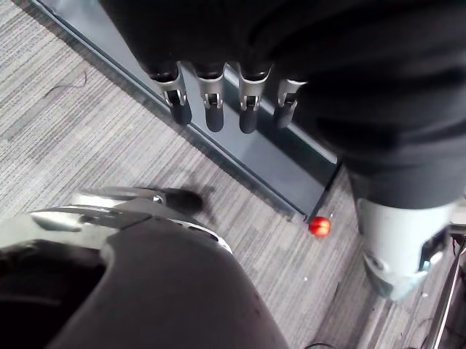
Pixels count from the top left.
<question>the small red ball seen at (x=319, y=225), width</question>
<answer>~5.9 cm</answer>
